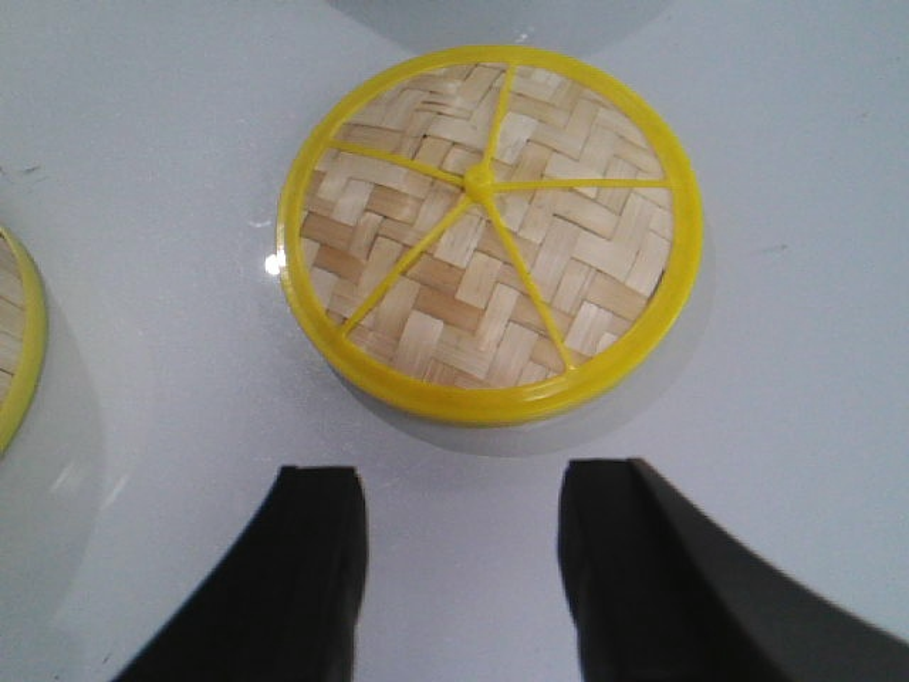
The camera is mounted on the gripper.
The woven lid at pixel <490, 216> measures 8.7 inches across.
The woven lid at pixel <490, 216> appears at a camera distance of 13.5 inches.
